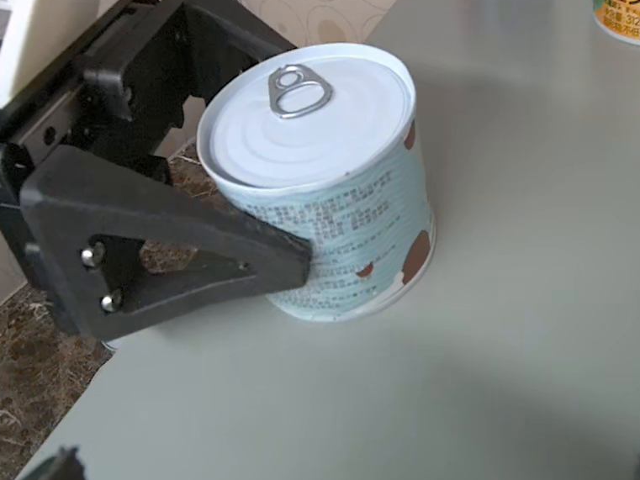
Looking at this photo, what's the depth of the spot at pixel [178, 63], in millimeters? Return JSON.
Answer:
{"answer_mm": 230}
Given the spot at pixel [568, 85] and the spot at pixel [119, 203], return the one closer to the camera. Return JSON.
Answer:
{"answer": "spot at pixel [119, 203]"}
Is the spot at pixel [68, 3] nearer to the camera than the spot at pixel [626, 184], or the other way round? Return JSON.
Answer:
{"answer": "spot at pixel [68, 3]"}
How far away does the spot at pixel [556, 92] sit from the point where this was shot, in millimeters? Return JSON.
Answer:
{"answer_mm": 253}
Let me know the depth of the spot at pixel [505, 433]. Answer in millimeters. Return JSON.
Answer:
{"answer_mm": 165}
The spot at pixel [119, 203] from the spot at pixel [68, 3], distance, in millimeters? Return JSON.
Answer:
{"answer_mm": 63}
